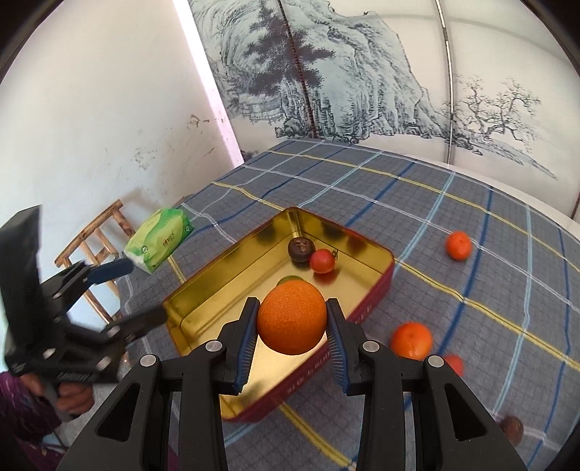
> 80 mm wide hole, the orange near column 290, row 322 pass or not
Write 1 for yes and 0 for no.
1
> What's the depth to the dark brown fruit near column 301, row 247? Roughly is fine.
The camera is 30 cm from the dark brown fruit near column 301, row 247.
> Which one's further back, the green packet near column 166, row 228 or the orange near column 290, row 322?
The farther one is the green packet.
